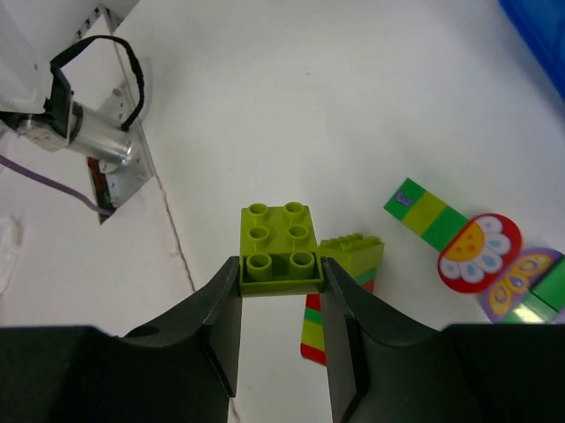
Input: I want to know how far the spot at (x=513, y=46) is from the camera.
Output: It's roughly 285 millimetres from the lens.
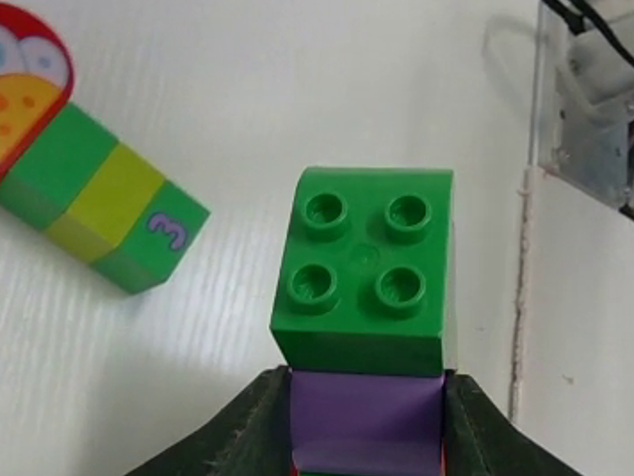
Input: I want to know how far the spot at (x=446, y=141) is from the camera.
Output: It's roughly 375 millimetres from the lens.
